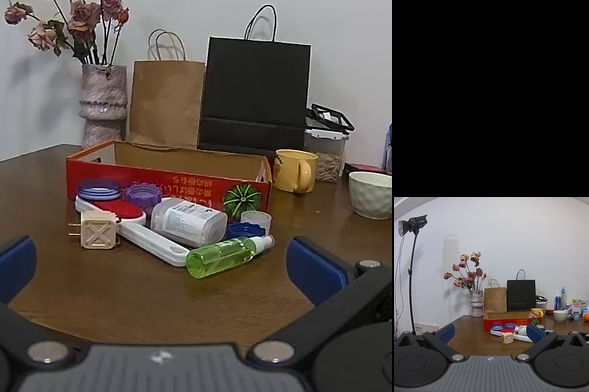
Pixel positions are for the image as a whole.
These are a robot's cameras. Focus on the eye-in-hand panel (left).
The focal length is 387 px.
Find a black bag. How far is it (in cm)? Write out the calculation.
Pixel: (255, 91)
Edges: (205, 74), (308, 84)
Span in the image = sqrt((308 - 205)^2 + (84 - 74)^2) = 103 px
Real span ≈ 25.3 cm
Depth = focal length * real span / span in the image = 387 * 25.3 / 103 = 95.1 cm
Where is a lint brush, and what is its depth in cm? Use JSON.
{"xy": [157, 243], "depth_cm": 45.4}
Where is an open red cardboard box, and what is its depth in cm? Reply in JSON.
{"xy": [167, 176], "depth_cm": 59.1}
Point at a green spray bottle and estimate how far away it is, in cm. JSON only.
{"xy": [227, 256], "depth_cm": 42.0}
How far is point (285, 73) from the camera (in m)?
0.879
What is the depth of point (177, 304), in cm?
35.1
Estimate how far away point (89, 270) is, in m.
0.406
